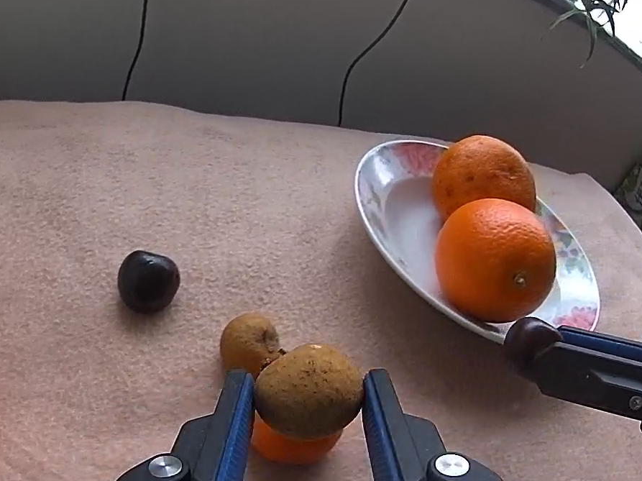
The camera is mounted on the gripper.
Input: Does the small brown fruit seen at (x=307, y=395) fail to be nearer the camera than the dark purple fruit seen at (x=147, y=279)?
Output: no
Input: With view-space z negative in front of the camera, would the dark purple fruit seen at (x=147, y=279) or the small brown fruit seen at (x=307, y=395) have a z of smaller magnitude? Answer the dark purple fruit seen at (x=147, y=279) or the small brown fruit seen at (x=307, y=395).
Output: the small brown fruit
Input: Tearing strips off a print of this image starting at its top, which of the dark purple fruit seen at (x=147, y=279) or the small brown fruit seen at (x=307, y=395) is torn away first?
Output: the dark purple fruit
